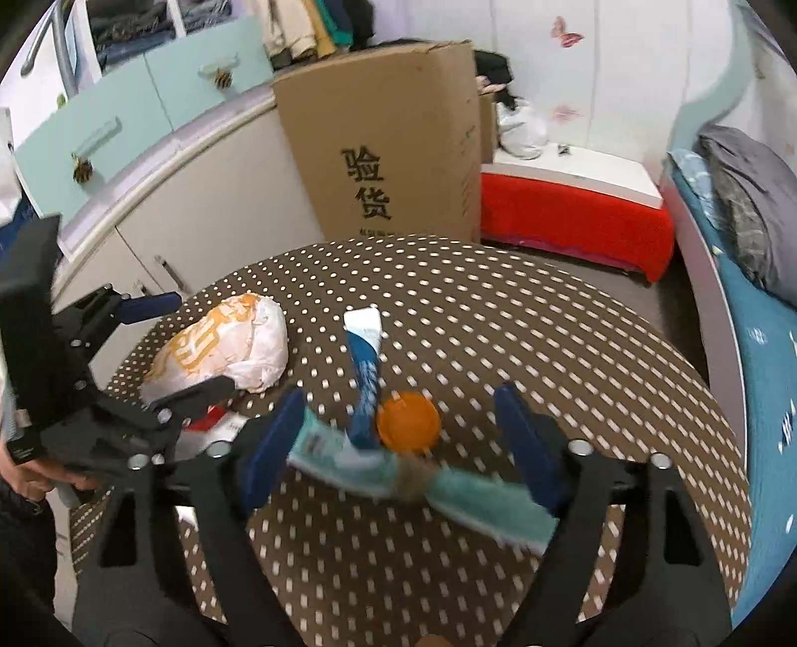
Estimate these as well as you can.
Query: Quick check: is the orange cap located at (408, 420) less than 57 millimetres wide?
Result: yes
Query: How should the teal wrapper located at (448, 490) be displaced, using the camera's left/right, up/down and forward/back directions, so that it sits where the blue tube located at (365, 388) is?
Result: left: 39 millimetres, up: 40 millimetres, forward: 37 millimetres
